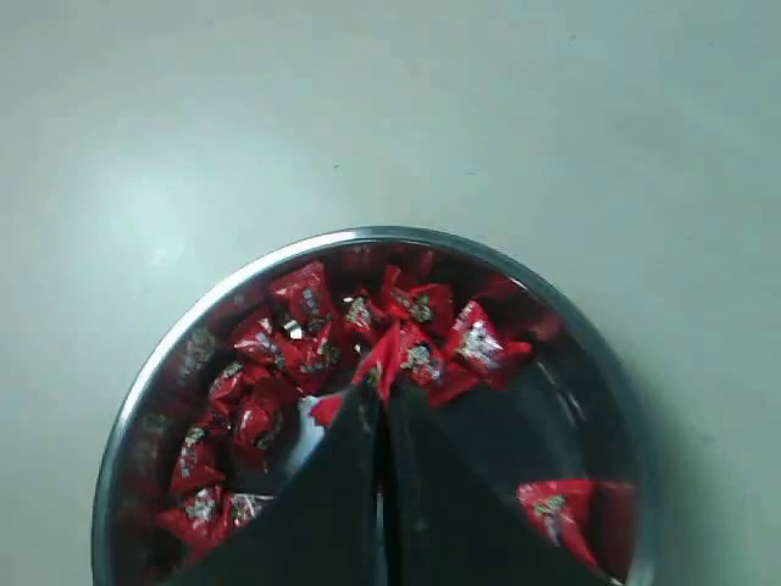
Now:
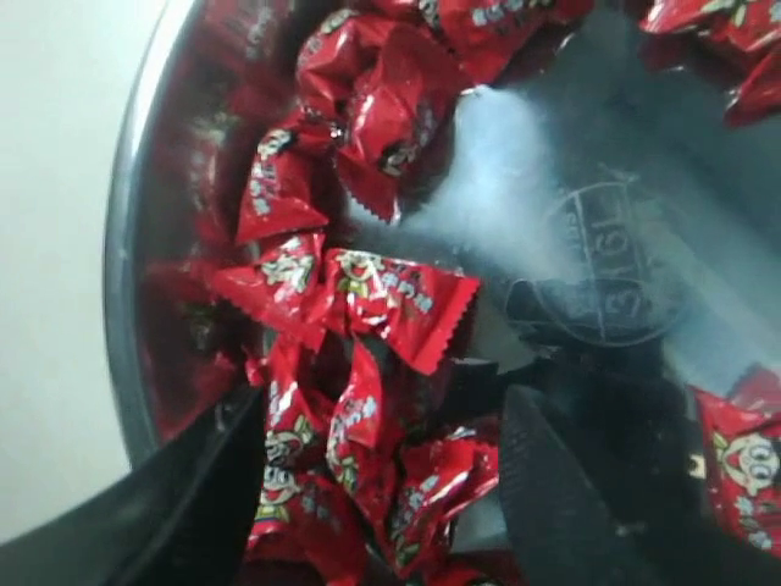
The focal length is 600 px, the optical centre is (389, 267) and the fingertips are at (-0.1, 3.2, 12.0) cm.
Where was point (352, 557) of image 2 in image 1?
out of view
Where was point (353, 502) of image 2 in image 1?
out of view
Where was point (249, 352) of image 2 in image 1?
[175, 564]
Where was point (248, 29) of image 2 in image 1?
[181, 370]
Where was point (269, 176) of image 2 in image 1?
[191, 455]
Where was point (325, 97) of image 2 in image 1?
[224, 411]
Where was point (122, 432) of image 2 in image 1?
out of view
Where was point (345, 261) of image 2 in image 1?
[234, 500]
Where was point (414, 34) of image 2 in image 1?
[271, 380]
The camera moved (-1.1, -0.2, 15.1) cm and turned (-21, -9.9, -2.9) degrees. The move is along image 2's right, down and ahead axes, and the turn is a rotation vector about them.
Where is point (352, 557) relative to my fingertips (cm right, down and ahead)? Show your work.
Same point in image 1: out of view, so can't triangulate
Depth ~ 13.9 cm
Right of the camera = (x - centre x) * depth / focal length = (352 - 389) * 13.9 / 600 = -0.9 cm
Down from the camera = (y - centre y) * depth / focal length = (557 - 267) * 13.9 / 600 = 6.7 cm
Offset = (right, down, depth) - fingertips = (-0.9, 6.7, 13.9) - (-0.1, 3.2, 12.0) = (-0.8, 3.5, 1.9) cm
Would closing now pinch that exact spot? no
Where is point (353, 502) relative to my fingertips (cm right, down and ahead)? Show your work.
Same point in image 1: out of view, so can't triangulate
Depth ~ 14.3 cm
Right of the camera = (x - centre x) * depth / focal length = (353 - 389) * 14.3 / 600 = -0.9 cm
Down from the camera = (y - centre y) * depth / focal length = (502 - 267) * 14.3 / 600 = 5.6 cm
Offset = (right, down, depth) - fingertips = (-0.9, 5.6, 14.3) - (-0.1, 3.2, 12.0) = (-0.8, 2.4, 2.3) cm
Would closing now pinch that exact spot? no
